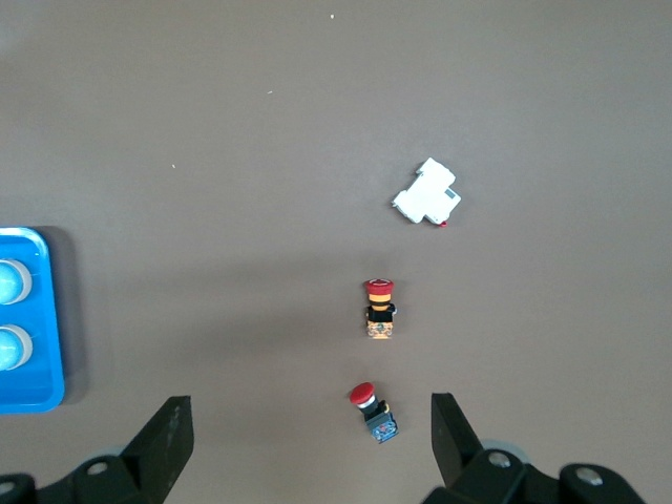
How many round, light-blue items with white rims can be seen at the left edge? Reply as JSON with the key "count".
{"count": 2}
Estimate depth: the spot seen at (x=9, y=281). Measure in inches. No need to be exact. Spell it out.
twenty-two inches
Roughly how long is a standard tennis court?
A standard tennis court is about 24 metres (78 feet) long.
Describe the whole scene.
A plain grey-brown surface holds a small white object and two little figure-like items with red tops. A blue tray with round light-blue items is partly visible at the left edge. Two black gripper fingers reach in from the bottom.
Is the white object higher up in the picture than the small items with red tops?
Yes, it is higher up.
